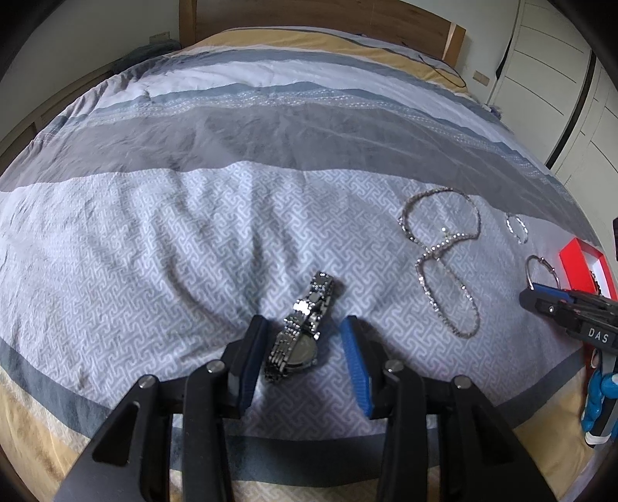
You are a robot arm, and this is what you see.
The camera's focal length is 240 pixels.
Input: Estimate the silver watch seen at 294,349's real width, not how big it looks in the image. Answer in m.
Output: Close to 0.018 metres.
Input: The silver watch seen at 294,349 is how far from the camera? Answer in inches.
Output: Looks like 3.9 inches.
